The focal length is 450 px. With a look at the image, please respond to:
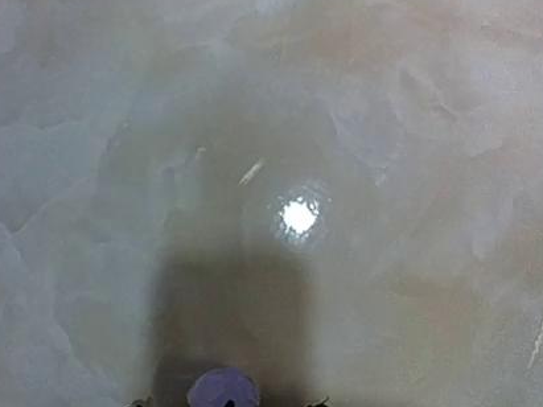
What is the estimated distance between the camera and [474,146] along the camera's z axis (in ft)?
0.36

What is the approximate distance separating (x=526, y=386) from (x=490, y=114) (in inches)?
2.84

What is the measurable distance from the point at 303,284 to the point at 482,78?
7.3 cm

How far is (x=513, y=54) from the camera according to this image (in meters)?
0.11

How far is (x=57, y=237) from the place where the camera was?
104 mm

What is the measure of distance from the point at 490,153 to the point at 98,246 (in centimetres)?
10.2

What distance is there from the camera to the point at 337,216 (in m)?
0.11

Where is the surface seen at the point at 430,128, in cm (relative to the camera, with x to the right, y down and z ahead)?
(4.1, -1.9, 10.9)

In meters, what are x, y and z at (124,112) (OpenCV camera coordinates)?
(-0.037, -0.023, 0.109)

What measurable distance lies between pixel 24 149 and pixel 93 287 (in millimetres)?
42

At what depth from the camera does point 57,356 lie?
0.327ft

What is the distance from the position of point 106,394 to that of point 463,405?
89 millimetres

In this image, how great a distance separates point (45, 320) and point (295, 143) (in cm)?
7.7

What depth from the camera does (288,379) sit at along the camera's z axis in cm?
10.0

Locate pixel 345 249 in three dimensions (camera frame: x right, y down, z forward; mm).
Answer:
(17, 11, 105)

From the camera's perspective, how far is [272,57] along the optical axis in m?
0.11

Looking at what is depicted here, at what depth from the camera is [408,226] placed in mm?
106

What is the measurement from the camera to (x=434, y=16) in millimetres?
114
